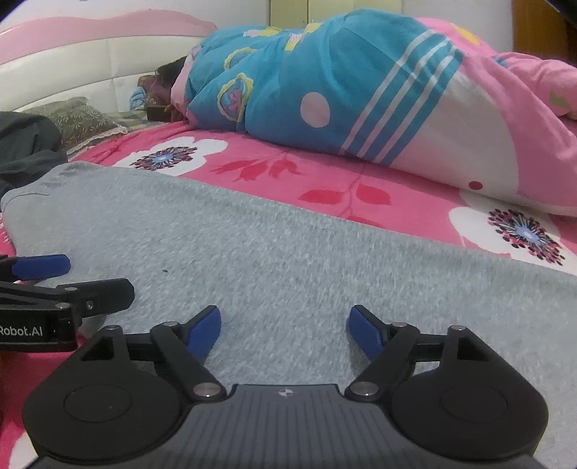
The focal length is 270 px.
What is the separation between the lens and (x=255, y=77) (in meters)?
0.487

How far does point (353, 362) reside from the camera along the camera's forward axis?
0.130 metres

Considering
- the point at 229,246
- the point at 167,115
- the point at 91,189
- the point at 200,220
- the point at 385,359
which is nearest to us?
the point at 385,359

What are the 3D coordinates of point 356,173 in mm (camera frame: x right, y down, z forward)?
(105, -109, 380)

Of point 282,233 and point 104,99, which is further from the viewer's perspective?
point 104,99

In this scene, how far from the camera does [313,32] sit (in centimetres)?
36.6

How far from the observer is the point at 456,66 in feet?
0.757

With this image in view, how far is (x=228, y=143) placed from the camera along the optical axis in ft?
1.685

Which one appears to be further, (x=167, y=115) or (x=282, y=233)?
(x=167, y=115)

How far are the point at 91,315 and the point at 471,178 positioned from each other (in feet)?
1.418

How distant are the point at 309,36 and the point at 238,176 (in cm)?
29.2

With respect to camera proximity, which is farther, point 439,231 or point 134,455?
point 439,231

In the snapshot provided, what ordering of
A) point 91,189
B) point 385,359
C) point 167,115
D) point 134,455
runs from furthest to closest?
point 167,115, point 91,189, point 385,359, point 134,455

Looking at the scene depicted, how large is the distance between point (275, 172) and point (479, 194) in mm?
321

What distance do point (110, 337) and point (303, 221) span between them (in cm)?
18.6

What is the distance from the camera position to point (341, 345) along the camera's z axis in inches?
5.47

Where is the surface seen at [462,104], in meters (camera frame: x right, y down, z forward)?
(0.219, -0.176, 0.246)

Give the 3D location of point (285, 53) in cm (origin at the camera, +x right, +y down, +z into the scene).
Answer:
(-0.1, -36.9, 41.9)

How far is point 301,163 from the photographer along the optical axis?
41.4cm

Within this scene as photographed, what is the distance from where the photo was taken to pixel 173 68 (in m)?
0.826

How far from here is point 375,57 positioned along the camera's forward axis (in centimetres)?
29.0

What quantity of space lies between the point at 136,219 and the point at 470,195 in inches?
17.33

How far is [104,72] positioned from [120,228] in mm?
1021
